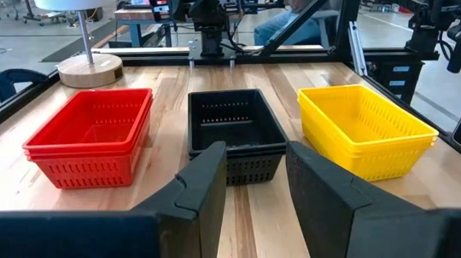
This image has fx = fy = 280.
What is the depth gap between the gripper fingertips and the black basket at 231,117, along the approach direction only? (in cm) Just the number. Answer: 34.7
How far would my fingertips travel in a straight line to get to the red basket at 84,148? (in cm) Just the number. Answer: 26.6
Relative to where the hand is now, is the yellow basket at 351,125 left or right? Answer: right
Is the yellow basket at 351,125 still farther away than 80 cm along the line the tool tip is pointing? True or false? Answer: False.
can u tell if the black basket at 231,117 is left or right of gripper Answer: left
